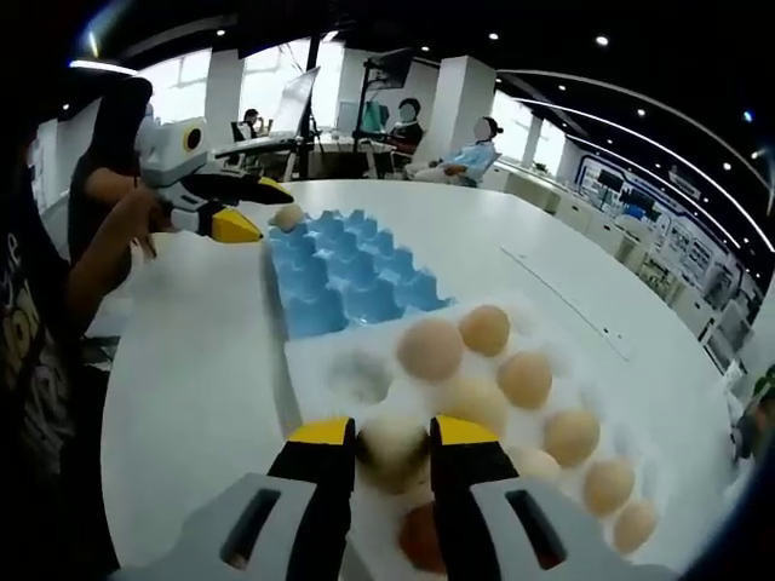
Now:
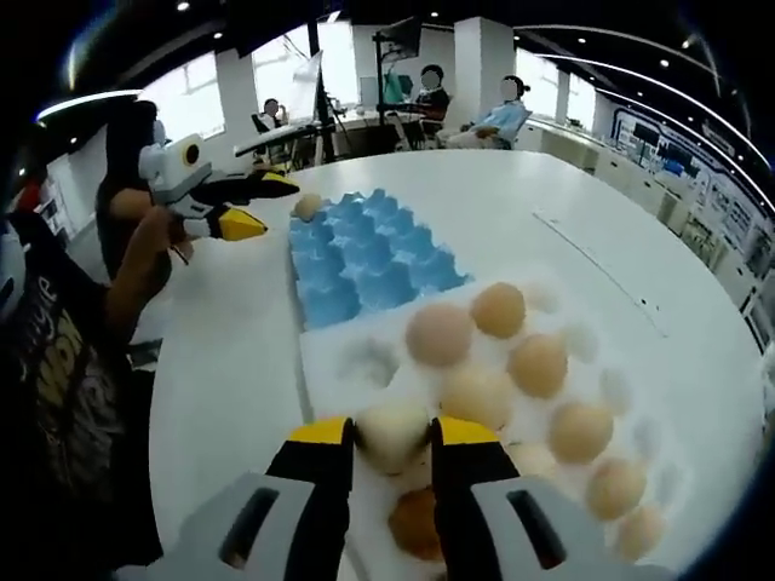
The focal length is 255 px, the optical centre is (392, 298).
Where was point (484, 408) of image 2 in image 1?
[486, 417]
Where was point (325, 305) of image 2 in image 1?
[306, 317]
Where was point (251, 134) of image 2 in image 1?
[228, 141]
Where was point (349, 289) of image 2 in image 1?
[334, 302]
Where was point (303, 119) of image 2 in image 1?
[285, 132]
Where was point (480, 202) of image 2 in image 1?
[452, 234]
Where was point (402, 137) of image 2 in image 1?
[371, 166]
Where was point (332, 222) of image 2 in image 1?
[314, 235]
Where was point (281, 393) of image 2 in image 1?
[257, 407]
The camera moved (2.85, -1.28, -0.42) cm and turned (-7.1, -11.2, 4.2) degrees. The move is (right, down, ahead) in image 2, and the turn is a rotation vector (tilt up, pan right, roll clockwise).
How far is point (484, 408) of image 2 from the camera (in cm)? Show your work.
Same point in image 1: (486, 417)
Lens distortion: too large to triangulate
Depth by eye ≈ 11.6 cm
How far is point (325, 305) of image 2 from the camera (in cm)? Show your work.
Same point in image 1: (306, 317)
Lens distortion: small
With the camera's turn undone = (306, 317) rotated by (7.1, 11.2, -4.2) degrees = (359, 289)
Shift in x = 359 - 325 = 34 px
Pixels from centre = 359 - 392 = -33 px
Depth = (focal length * move right - pixels from centre * move ahead) / shift = (255 * 2.85 - (-33) * (-0.42)) / 34 = (726.75 - 13.86) / 34 = 712.89 / 34 = 21.0 cm
